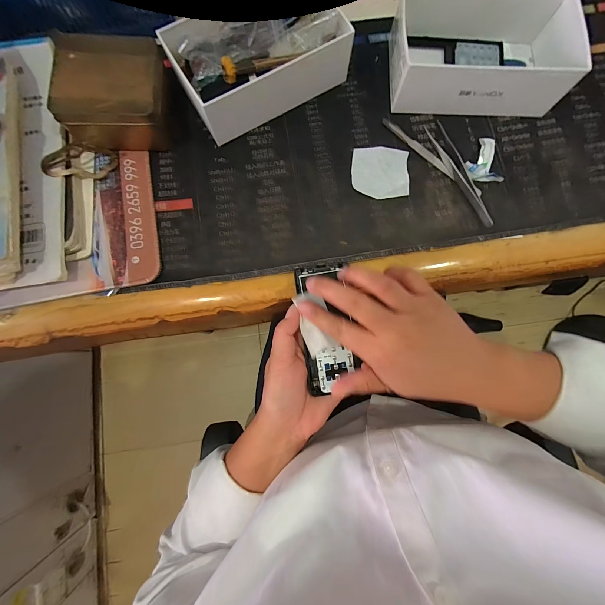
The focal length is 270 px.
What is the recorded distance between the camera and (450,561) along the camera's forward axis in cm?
15.7

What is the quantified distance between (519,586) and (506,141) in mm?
383

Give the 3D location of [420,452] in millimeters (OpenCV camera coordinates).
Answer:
(85, 108, 199)

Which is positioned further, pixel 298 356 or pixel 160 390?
pixel 160 390

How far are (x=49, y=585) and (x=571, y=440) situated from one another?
1.189 metres

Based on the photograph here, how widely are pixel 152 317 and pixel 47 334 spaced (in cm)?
9.9

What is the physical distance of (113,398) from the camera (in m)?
1.011

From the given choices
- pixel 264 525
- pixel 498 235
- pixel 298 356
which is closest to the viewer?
pixel 264 525

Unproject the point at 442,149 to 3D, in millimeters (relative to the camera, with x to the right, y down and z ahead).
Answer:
(153, -167, 299)

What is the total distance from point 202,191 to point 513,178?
1.109 ft

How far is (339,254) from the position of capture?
28.5 centimetres

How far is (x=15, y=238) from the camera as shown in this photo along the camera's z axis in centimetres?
24.1

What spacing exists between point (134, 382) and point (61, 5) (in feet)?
3.423

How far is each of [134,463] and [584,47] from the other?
55.84 inches

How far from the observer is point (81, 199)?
27.9cm

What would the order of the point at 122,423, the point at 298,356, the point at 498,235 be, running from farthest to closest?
the point at 122,423 > the point at 498,235 > the point at 298,356

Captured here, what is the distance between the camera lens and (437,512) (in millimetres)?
173

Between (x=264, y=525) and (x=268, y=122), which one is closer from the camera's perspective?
(x=264, y=525)

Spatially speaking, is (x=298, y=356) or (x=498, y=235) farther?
(x=498, y=235)

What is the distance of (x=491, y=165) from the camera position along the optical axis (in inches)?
11.71

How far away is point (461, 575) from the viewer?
152 millimetres

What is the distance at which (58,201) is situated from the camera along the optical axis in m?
0.269

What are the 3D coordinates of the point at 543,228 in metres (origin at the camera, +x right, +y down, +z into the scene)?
(0.257, -0.079, 0.293)
